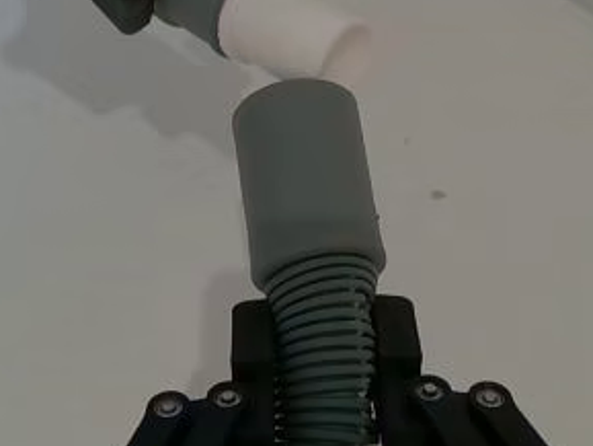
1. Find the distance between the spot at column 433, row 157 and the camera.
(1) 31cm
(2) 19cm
(1)
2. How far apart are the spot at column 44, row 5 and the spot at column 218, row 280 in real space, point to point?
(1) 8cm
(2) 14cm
(2)
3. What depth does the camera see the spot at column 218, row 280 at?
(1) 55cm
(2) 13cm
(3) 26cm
(3)
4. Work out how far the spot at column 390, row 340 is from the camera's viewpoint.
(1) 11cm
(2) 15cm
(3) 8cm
(2)
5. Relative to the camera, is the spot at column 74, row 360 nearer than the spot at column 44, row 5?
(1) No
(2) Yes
(2)
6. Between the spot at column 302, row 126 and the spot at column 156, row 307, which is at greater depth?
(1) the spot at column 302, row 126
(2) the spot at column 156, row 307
(2)
